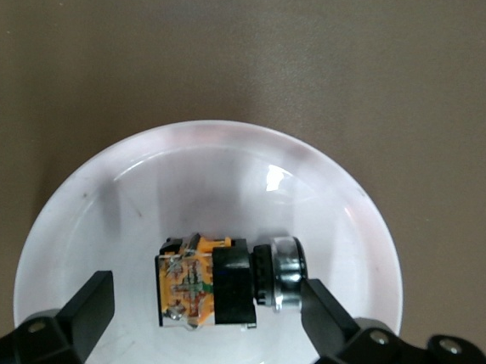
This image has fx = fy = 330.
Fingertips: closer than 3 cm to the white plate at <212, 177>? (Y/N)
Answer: N.
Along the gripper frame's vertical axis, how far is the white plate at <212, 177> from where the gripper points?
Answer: Up by 5.2 cm.
